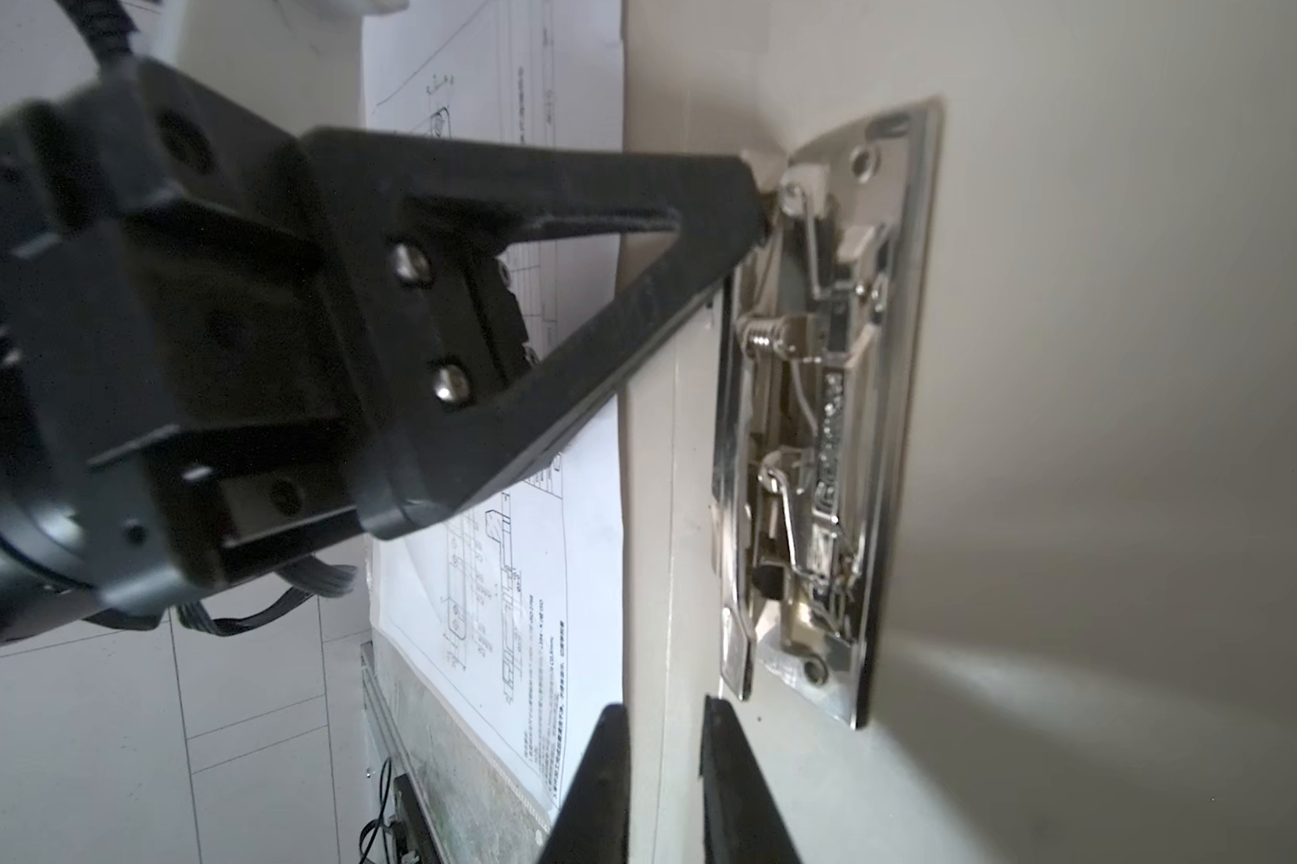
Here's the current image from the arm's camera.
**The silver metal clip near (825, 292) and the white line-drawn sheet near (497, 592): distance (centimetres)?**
19.3 centimetres

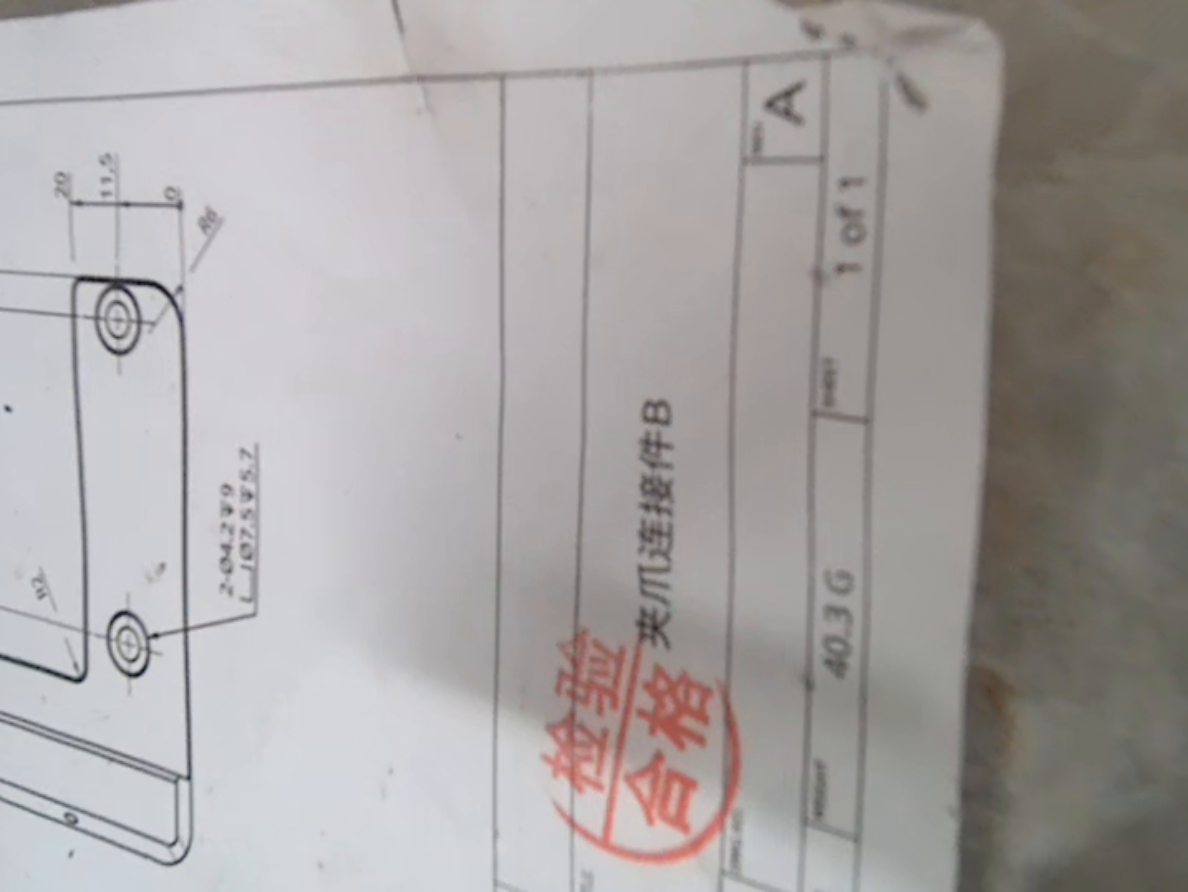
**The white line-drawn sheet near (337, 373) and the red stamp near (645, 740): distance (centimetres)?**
5.2 centimetres

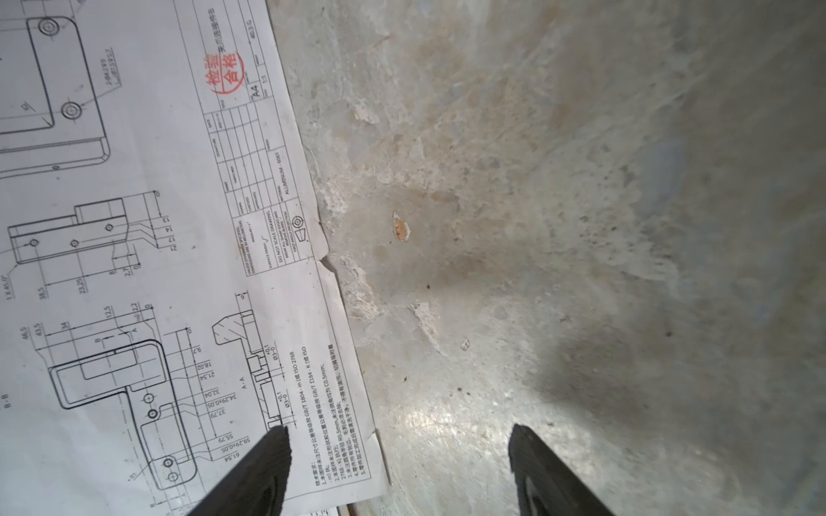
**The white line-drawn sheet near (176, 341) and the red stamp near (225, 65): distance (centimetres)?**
14.1 centimetres

